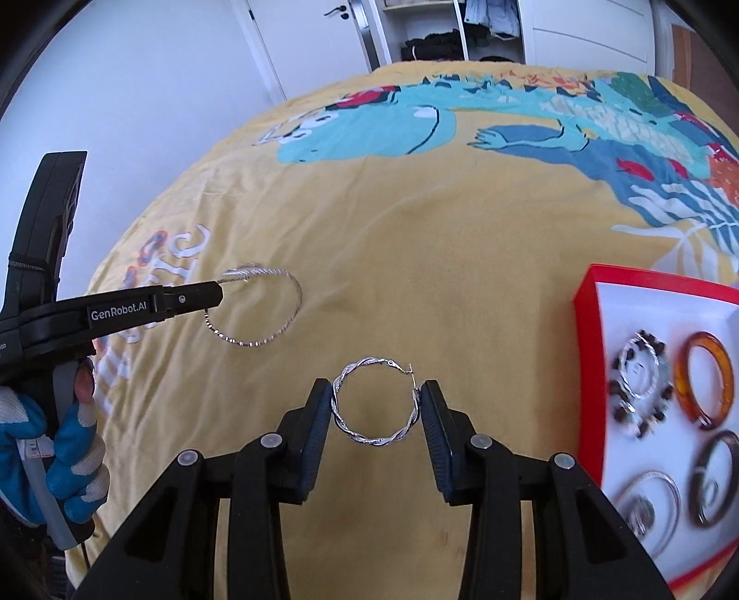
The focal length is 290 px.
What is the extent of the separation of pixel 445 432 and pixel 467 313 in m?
0.115

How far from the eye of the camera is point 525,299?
0.175m

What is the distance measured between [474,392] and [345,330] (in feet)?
0.314

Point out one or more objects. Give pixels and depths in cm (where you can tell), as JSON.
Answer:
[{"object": "necklace", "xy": [259, 342]}, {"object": "twisted silver hoop earring", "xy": [370, 436]}, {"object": "dark bangle", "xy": [711, 480]}, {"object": "red jewelry box", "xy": [587, 296], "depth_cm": 13.9}, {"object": "amber bangle", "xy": [705, 379]}]

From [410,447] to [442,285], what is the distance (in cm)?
11.2

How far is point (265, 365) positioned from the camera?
0.645 feet

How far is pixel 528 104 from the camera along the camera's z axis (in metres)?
0.368

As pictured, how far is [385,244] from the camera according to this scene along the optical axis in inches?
9.17

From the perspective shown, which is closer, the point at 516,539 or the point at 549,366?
the point at 516,539

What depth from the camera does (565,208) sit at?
20.5 cm

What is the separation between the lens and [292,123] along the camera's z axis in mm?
566

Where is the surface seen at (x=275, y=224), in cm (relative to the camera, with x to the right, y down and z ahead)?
(-11.3, -10.1, 29.5)

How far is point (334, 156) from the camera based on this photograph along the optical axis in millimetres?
357

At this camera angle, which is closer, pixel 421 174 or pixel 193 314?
pixel 193 314

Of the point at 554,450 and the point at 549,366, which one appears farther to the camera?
the point at 549,366

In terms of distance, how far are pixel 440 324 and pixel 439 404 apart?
9.4 centimetres

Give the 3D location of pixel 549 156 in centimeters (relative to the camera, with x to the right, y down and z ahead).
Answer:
(20.8, -18.9, 25.5)

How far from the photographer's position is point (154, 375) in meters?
0.216
